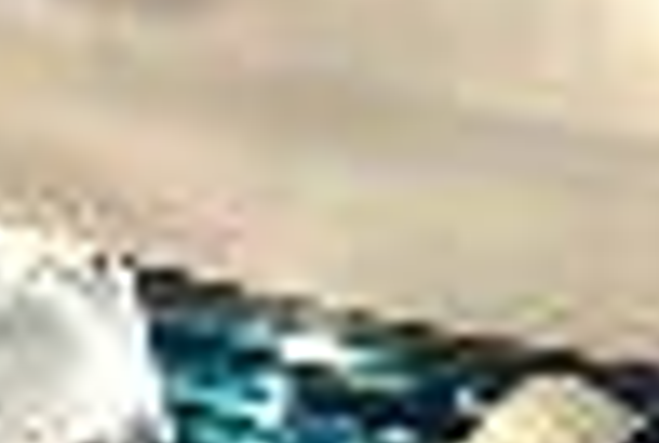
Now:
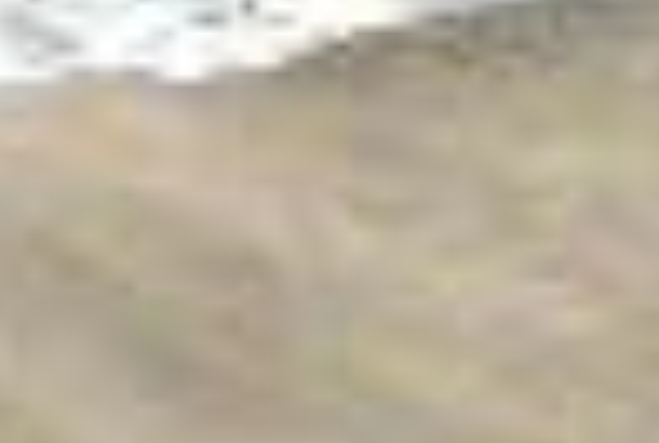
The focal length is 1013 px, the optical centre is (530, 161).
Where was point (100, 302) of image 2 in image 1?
out of view
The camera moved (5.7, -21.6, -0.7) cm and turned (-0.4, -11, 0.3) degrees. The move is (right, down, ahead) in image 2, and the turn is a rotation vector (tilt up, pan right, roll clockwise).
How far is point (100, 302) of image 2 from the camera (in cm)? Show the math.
Same point in image 1: out of view, so can't triangulate
Estimated depth ≈ 32.5 cm
